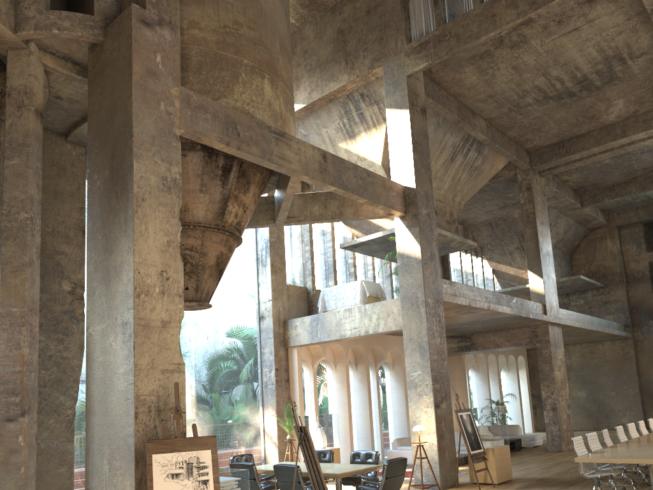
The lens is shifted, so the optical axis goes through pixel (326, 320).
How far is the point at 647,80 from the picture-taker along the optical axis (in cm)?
1404

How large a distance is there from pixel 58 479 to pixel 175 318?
4.35 metres

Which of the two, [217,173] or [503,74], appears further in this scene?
[503,74]

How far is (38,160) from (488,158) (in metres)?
13.7

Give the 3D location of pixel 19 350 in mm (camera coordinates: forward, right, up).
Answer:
(6392, -3502, -339)

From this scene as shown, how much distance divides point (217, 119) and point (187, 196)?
1.46m

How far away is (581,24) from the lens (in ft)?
38.6

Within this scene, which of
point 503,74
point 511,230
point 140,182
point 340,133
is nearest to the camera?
point 140,182

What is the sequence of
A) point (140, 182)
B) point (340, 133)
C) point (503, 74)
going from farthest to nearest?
point (340, 133) > point (503, 74) > point (140, 182)

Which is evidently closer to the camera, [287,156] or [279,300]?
[287,156]

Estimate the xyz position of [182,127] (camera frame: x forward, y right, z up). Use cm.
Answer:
(782, -202, 269)

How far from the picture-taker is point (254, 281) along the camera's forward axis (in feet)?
201

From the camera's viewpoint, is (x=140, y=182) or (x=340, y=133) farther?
(x=340, y=133)

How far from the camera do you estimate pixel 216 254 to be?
980 centimetres

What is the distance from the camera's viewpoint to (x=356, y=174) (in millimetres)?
10804

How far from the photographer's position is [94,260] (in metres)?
6.61

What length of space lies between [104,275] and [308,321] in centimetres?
811

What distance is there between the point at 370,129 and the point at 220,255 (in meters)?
6.35

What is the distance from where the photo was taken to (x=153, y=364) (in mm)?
6000

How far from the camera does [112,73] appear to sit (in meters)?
6.65

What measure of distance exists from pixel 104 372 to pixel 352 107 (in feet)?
33.7

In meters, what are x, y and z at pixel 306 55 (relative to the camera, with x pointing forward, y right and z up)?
(14.44, -0.52, 6.84)

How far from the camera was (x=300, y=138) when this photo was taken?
1532 centimetres
